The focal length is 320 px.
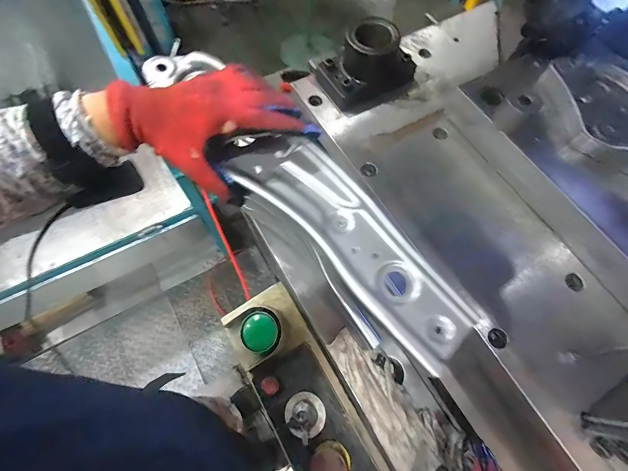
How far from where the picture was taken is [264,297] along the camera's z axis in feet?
2.01

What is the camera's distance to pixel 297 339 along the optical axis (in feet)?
1.94

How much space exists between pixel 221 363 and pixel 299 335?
93.1 centimetres

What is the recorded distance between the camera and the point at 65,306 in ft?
4.78

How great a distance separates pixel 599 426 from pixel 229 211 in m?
1.66

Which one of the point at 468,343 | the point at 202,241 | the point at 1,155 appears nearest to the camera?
the point at 1,155

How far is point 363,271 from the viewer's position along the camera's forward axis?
32.3 cm

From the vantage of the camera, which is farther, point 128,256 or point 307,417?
point 128,256

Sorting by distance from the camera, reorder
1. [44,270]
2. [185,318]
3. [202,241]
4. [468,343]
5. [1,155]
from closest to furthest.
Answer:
1. [1,155]
2. [468,343]
3. [44,270]
4. [185,318]
5. [202,241]

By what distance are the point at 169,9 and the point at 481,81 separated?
2578 millimetres

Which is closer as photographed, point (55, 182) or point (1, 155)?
point (1, 155)

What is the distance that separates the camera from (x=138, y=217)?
1.03 m

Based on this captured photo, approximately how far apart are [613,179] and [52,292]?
4.416 ft

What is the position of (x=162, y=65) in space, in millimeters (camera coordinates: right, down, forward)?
(-172, -192, 361)

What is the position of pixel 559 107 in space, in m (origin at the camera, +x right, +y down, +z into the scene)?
(0.293, -0.153, 0.381)

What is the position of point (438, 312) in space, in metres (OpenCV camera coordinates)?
(0.122, 0.075, 0.313)

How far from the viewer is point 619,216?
0.38 meters

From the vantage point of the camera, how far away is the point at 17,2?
88.4 cm

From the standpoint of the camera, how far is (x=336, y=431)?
539mm

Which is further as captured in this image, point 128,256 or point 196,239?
point 196,239

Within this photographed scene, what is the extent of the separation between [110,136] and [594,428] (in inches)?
20.61

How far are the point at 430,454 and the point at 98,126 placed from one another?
59.2 centimetres

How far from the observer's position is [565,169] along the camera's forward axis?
403mm
